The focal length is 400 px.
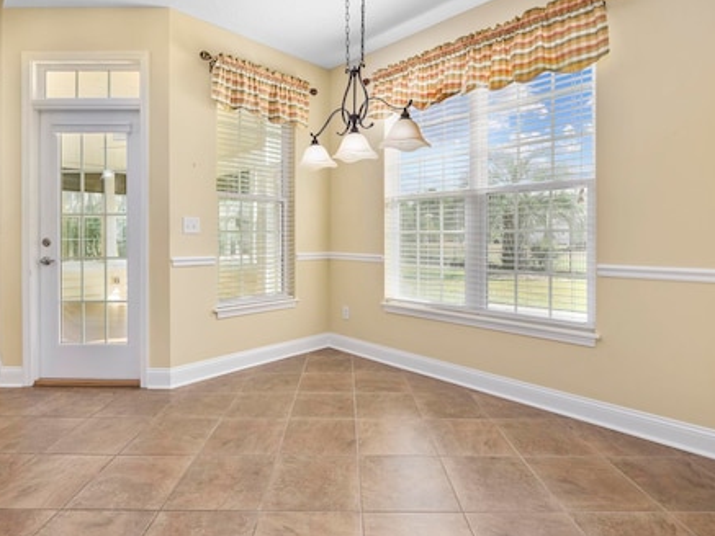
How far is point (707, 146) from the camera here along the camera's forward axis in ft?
6.76

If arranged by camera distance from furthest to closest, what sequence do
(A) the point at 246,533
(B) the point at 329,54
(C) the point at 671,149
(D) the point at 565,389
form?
(B) the point at 329,54
(D) the point at 565,389
(C) the point at 671,149
(A) the point at 246,533

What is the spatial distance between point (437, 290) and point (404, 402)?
0.93 m

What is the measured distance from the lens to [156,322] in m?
2.92

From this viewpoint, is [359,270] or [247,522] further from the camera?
[359,270]

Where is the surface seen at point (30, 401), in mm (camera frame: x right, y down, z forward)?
(-2192, 881, 2622)

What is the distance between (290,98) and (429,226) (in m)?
1.69

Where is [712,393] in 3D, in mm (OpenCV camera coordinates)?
(1738, 604, 2137)

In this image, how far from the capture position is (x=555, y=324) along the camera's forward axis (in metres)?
2.62

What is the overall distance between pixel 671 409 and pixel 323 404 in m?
1.93

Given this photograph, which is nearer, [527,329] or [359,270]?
[527,329]

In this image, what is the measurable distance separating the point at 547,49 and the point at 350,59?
1.78m

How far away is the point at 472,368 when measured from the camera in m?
3.05

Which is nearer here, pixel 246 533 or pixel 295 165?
pixel 246 533

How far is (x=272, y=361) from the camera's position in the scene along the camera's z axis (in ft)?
11.8

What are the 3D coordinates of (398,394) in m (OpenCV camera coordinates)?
(0.27, 0.88, 2.91)

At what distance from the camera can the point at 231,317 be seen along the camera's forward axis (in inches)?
131

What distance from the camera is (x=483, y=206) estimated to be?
2.94 metres

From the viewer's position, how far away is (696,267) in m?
2.14

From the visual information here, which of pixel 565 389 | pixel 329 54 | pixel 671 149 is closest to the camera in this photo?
pixel 671 149

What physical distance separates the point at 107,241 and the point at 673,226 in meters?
3.59

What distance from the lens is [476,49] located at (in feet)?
8.89

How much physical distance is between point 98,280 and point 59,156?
37.8 inches
